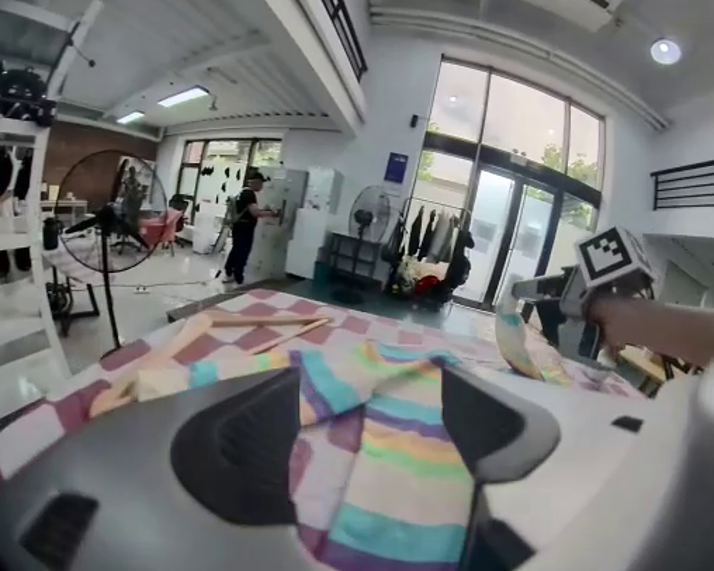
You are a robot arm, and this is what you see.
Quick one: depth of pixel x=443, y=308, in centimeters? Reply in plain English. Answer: Seen from the camera, pixel x=443, y=308 lies at a depth of 307.1 cm.
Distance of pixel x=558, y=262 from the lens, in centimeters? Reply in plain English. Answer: Pixel x=558, y=262 lies at roughly 278.6 cm from the camera.
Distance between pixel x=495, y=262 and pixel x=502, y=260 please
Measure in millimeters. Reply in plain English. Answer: Measured point to point, pixel x=495, y=262 and pixel x=502, y=260 are 129 mm apart.
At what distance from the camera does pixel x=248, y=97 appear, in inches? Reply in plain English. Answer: The distance between the lens and pixel x=248, y=97 is 95.2 in.
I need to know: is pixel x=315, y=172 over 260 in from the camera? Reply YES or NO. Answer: NO
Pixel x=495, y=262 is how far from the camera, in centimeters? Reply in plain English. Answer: Pixel x=495, y=262 lies at roughly 308.0 cm from the camera.
